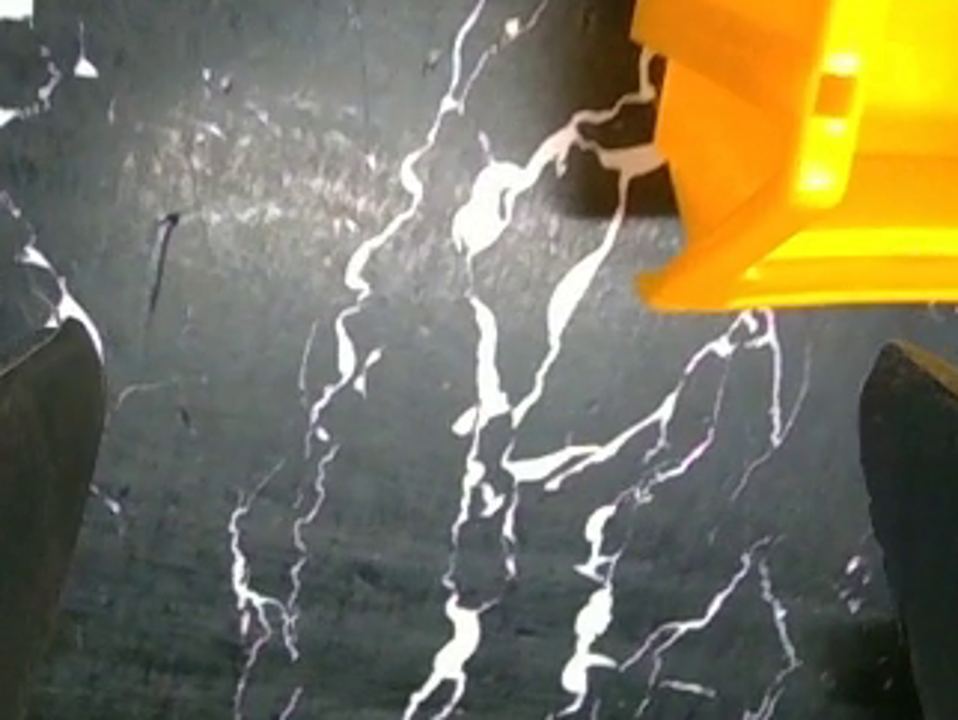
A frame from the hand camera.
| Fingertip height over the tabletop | 12 cm |
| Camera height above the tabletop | 25 cm |
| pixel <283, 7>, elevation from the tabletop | 0 cm |
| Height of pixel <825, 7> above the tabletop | 8 cm |
